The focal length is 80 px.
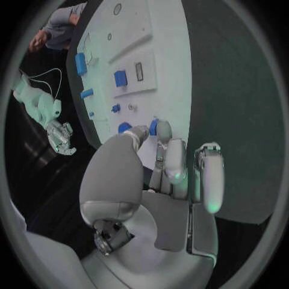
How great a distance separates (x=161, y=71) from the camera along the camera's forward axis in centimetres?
10.1

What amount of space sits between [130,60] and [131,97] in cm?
5.8

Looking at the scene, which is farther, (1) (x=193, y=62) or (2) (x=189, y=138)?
(2) (x=189, y=138)

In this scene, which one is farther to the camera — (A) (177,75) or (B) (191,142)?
(B) (191,142)

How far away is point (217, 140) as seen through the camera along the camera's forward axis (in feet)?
0.33

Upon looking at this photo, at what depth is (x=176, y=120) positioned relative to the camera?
0.13 meters

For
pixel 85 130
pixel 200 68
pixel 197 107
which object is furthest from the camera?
pixel 85 130

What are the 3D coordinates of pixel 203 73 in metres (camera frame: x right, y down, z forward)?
(0.075, -0.073, 0.074)

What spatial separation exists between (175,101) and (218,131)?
0.08 meters

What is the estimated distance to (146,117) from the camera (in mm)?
158

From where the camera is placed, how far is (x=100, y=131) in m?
0.31

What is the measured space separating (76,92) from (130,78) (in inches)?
16.24

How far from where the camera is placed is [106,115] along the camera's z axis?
228mm

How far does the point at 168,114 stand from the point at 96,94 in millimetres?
217

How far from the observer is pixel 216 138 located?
0.10 meters

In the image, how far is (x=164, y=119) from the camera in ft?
0.45

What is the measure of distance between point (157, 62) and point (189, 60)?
47mm

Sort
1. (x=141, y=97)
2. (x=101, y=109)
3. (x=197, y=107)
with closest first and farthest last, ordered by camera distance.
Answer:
(x=197, y=107) → (x=141, y=97) → (x=101, y=109)

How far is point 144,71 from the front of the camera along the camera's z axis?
10.9cm

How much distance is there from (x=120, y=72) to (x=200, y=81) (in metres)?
0.13

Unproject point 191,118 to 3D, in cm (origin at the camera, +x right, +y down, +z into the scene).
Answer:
(7.2, -3.3, 11.3)

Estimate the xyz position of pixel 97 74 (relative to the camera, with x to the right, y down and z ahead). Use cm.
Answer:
(-12.9, -15.2, 16.9)
